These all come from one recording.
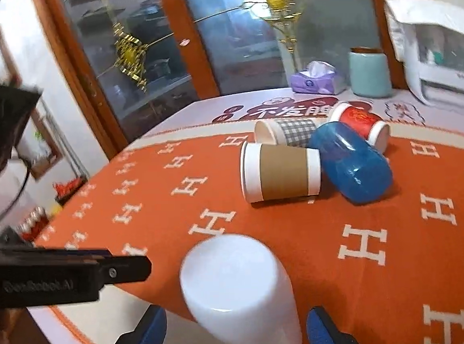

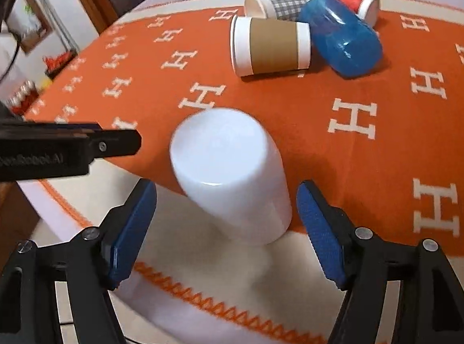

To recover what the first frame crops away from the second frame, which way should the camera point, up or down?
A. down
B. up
A
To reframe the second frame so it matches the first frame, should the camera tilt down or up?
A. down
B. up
B
